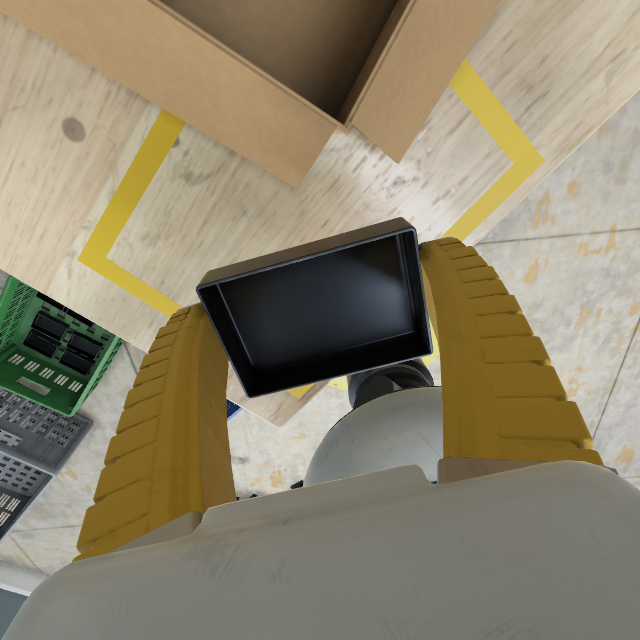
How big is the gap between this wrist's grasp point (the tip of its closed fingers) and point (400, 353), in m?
0.049

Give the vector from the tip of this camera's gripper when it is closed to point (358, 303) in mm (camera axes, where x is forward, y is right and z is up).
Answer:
(8, 20, -1)

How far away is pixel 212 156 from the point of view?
0.249 meters

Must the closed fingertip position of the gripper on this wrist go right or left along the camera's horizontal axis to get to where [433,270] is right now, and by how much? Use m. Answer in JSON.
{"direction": "right", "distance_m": 0.044}

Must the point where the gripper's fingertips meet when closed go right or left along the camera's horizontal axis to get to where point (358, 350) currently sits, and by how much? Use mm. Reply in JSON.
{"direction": "right", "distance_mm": 21}

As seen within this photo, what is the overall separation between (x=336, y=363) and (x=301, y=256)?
63 millimetres

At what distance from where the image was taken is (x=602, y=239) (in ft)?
3.610

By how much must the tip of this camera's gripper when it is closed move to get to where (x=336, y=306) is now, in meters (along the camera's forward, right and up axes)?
(0.008, 0.009, -0.002)

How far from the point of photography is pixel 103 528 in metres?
0.067

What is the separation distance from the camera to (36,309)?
3.705ft

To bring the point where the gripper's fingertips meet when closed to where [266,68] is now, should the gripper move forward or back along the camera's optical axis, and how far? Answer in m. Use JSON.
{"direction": "forward", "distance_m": 0.055}

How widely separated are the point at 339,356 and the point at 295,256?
0.209 feet

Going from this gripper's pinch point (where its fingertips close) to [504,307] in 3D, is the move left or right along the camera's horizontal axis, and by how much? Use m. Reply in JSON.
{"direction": "right", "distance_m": 0.051}

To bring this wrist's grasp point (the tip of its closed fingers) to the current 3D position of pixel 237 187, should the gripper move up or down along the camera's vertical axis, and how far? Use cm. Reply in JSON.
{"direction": "up", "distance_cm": 8.8}

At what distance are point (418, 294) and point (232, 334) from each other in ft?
0.302

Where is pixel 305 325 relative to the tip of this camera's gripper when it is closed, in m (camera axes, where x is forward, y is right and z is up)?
(0.012, -0.006, -0.012)

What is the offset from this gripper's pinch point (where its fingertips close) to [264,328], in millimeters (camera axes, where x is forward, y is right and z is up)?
(12, -27, -13)

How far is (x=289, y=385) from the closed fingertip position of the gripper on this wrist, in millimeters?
45

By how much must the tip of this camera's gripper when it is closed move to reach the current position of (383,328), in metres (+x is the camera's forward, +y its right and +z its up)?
(0.015, 0.034, -0.013)

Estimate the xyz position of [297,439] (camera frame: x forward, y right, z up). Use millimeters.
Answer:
(1458, -93, -494)
